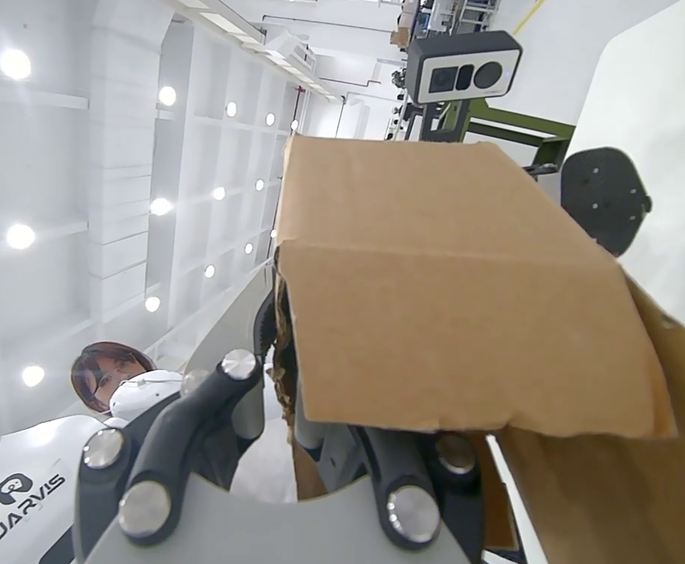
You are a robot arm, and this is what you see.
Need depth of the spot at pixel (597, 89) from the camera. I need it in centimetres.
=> It's about 48.0 centimetres away.
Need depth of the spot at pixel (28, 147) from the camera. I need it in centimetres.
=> It's about 299.5 centimetres away.
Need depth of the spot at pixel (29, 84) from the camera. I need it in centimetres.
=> It's about 278.1 centimetres away.
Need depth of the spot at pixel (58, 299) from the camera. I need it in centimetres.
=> It's about 375.8 centimetres away.
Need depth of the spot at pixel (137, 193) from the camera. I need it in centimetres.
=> It's about 406.2 centimetres away.
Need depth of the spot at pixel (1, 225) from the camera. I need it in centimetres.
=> It's about 299.3 centimetres away.
